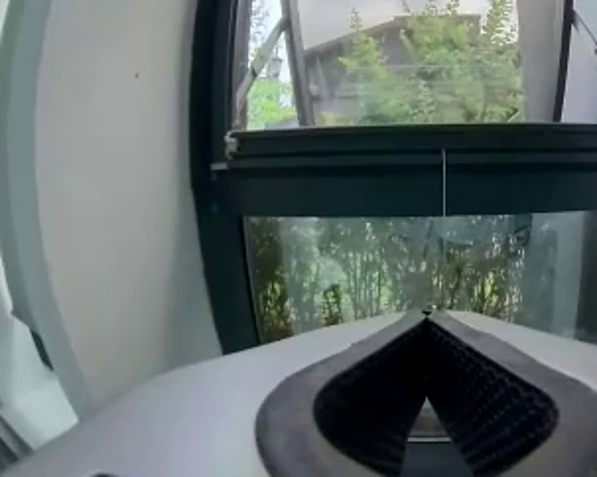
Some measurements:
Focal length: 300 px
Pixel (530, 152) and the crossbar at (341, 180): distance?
They're about 290 mm apart.
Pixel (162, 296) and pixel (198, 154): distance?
They're about 217 mm apart.
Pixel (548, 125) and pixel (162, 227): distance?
They're about 576 mm apart.
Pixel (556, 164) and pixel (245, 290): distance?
They're about 619 mm apart.
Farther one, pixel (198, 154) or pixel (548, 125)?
Farther: pixel (198, 154)
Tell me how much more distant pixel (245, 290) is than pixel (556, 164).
I'd say 347 mm.
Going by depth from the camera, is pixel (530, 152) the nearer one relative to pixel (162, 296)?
yep
